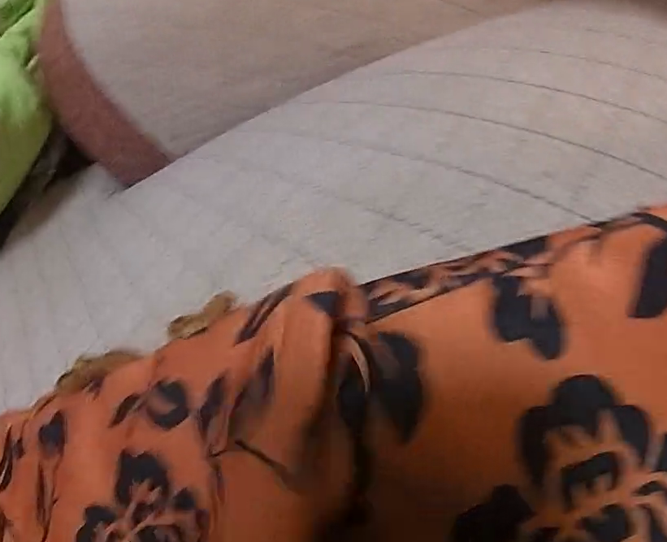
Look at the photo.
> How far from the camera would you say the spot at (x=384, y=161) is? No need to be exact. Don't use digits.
Twenty-four centimetres
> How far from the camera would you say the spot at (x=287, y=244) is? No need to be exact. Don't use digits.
Twenty-four centimetres
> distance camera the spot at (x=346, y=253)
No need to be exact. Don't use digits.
Twenty-one centimetres
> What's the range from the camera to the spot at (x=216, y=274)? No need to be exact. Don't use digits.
Twenty-five centimetres
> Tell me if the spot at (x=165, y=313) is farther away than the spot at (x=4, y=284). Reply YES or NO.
NO
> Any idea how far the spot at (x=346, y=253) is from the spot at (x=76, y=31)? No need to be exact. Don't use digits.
Thirty-four centimetres
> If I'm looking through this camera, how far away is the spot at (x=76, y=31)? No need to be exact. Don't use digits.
Thirty-seven centimetres
